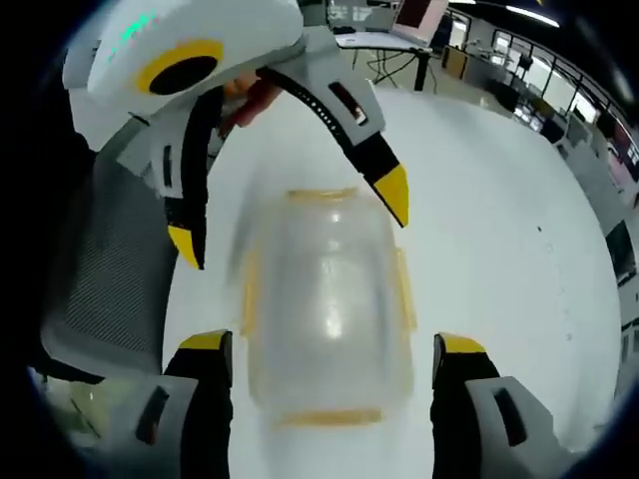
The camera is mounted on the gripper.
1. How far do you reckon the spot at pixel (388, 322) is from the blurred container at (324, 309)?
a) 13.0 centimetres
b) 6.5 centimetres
b
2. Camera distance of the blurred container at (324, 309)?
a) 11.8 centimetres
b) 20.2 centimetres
b
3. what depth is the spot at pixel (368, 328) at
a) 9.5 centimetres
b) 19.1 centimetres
b
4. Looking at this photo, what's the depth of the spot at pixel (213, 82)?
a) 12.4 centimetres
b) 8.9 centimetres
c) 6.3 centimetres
c
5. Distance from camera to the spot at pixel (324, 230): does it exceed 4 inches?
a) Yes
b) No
a
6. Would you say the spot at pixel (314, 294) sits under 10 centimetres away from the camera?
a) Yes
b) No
b
